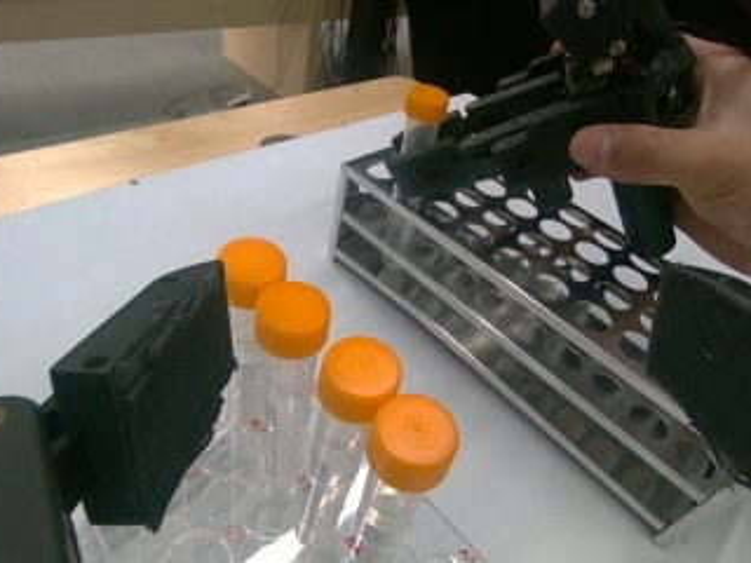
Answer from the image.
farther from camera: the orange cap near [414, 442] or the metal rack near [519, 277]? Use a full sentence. Given the orange cap near [414, 442] and the metal rack near [519, 277], the farther one from the lens is the metal rack.
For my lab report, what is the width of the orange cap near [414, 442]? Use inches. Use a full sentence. In reality, the orange cap near [414, 442] is 0.8 in wide.
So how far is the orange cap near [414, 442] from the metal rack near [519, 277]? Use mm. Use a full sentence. The direct distance between the orange cap near [414, 442] and the metal rack near [519, 277] works out to 146 mm.
